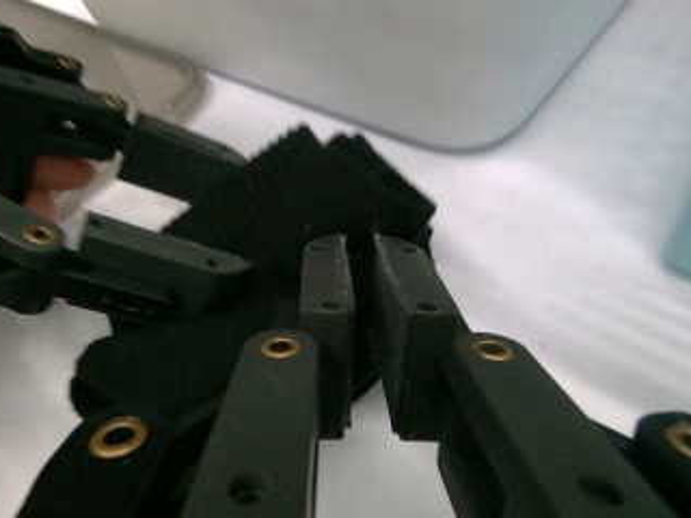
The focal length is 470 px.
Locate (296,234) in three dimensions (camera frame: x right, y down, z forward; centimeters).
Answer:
(-1.3, -0.7, 12.4)

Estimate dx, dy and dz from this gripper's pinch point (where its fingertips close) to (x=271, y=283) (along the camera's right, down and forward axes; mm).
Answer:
(-22, 0, 8)

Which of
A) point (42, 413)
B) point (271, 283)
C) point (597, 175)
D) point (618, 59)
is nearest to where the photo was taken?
point (271, 283)

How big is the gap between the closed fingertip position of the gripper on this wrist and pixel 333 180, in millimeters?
33

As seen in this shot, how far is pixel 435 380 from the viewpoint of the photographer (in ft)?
0.248

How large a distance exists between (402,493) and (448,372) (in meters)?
0.064

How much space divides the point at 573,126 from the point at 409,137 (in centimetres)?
6.4

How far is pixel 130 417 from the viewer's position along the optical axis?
0.056m

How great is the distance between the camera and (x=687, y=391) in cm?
12.5

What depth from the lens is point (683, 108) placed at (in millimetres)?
187

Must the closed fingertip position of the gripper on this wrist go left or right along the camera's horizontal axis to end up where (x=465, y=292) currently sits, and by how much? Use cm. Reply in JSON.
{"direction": "right", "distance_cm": 3.5}

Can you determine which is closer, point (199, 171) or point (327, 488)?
point (327, 488)

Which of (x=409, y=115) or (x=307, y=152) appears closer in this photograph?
(x=307, y=152)

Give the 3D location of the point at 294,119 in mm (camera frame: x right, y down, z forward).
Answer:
(-24, -65, 217)

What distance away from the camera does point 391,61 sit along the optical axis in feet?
0.541

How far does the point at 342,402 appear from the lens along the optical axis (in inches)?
2.95

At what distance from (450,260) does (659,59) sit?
0.139 metres

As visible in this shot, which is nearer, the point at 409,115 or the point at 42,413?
the point at 42,413

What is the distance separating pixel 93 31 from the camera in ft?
0.987

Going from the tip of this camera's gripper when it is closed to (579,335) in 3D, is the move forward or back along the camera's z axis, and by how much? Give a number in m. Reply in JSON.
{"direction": "forward", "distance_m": 0.025}

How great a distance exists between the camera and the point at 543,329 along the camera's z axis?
0.140 m

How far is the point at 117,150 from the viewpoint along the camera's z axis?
146 millimetres

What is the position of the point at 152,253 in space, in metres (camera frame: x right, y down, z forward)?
(-0.043, -0.001, 0.102)

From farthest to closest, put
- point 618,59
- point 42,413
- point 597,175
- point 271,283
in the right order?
point 618,59, point 597,175, point 42,413, point 271,283

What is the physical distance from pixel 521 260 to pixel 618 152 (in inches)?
2.48

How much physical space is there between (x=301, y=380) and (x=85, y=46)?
0.320 metres
